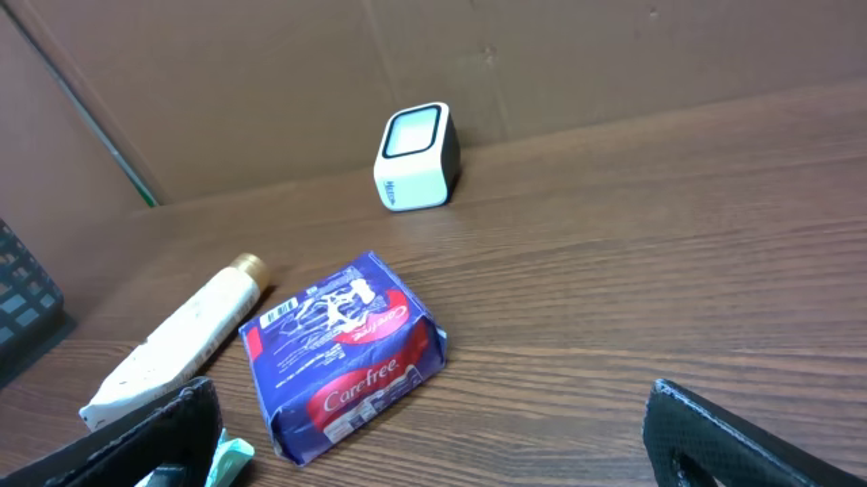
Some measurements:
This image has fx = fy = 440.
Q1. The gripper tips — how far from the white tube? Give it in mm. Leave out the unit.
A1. 375

